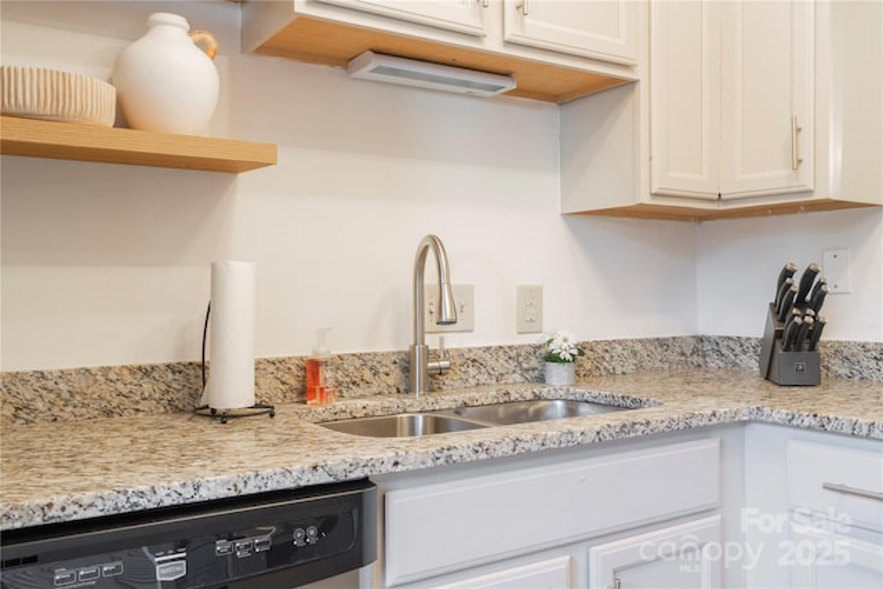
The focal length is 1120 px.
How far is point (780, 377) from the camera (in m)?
2.503
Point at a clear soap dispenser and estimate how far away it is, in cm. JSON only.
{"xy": [319, 373], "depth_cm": 226.2}
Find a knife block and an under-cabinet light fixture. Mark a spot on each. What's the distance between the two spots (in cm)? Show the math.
Knife block: at (785, 360), depth ≈ 249.1 cm
Under-cabinet light fixture: at (428, 75), depth ≈ 235.4 cm
Offset in the image plane ≈ 99.8 cm
Depth offset = 249.1 − 235.4 = 13.7 cm
Distance = √(offset in the image plane² + depth offset²) = √(99.8² + 13.7²) = 100.7 cm
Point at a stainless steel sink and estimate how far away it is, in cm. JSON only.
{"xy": [468, 418], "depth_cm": 237.3}
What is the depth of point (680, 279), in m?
2.974
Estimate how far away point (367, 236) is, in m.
2.411
